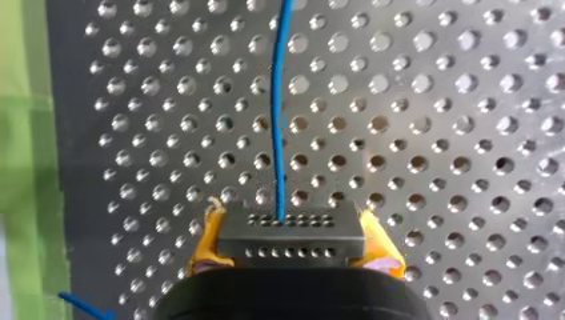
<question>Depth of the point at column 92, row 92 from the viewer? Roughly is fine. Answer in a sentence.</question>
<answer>From where the picture was taken, the point at column 92, row 92 is about 222 millimeters away.</answer>
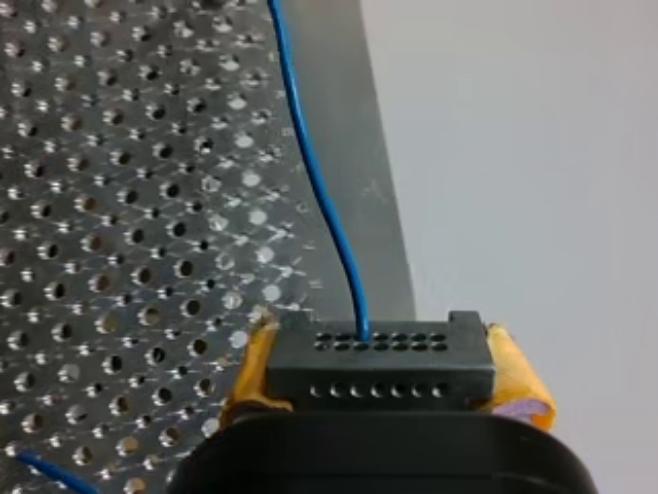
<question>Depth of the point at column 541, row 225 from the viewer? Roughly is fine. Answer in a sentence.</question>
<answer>From where the picture was taken, the point at column 541, row 225 is about 337 millimeters away.</answer>
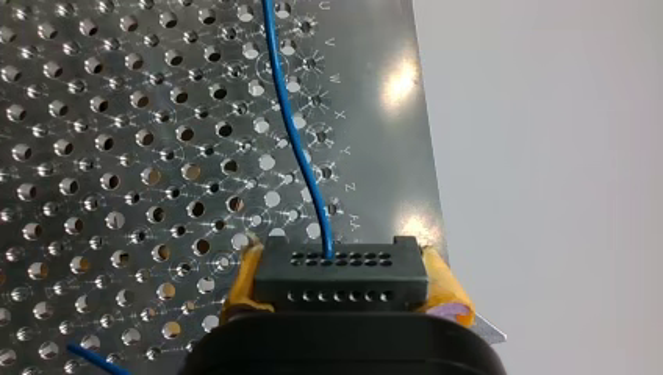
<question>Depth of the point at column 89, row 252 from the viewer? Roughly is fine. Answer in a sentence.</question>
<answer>From where the picture was taken, the point at column 89, row 252 is about 240 millimeters away.</answer>
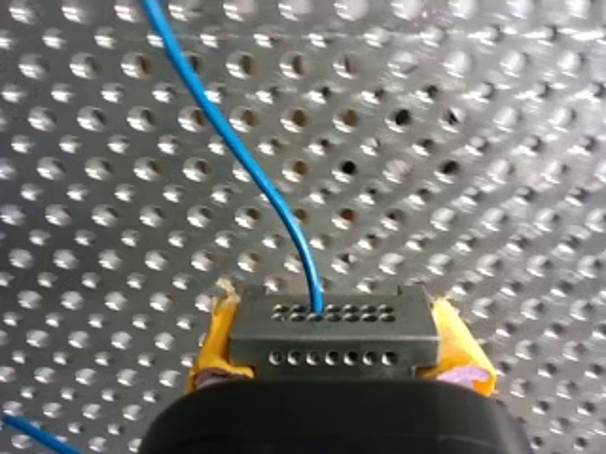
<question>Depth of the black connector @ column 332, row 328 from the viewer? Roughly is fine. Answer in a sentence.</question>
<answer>From where the picture was taken, the black connector @ column 332, row 328 is about 112 millimeters away.</answer>
